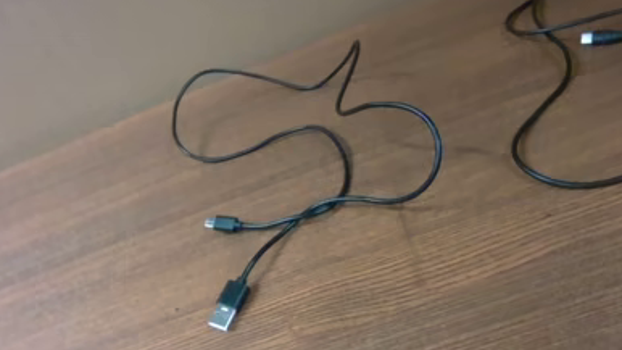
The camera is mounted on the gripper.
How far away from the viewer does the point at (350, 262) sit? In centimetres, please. roughly 29.6 cm
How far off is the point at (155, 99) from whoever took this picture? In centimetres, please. roughly 60.1 cm
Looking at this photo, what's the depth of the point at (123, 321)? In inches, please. roughly 12.9 in
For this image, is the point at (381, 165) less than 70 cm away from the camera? yes
